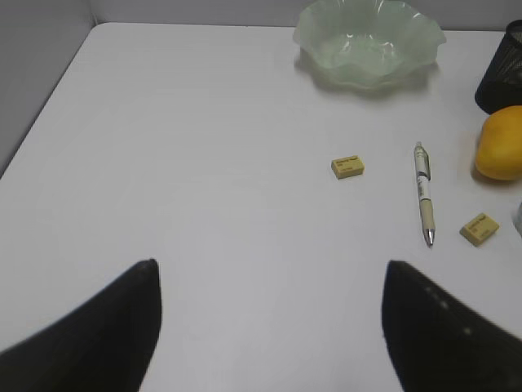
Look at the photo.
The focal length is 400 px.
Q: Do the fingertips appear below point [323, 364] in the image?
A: nope
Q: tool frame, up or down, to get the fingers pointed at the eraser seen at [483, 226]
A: down
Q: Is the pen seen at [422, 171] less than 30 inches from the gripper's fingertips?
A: yep
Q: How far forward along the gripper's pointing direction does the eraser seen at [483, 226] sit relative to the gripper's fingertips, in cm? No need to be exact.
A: 26 centimetres
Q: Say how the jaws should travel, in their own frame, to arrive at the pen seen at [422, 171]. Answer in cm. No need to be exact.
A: 18 centimetres to the right, 8 centimetres down, 33 centimetres forward
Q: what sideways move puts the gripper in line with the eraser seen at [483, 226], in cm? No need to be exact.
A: 22 centimetres to the right
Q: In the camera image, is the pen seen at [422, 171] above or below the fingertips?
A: above
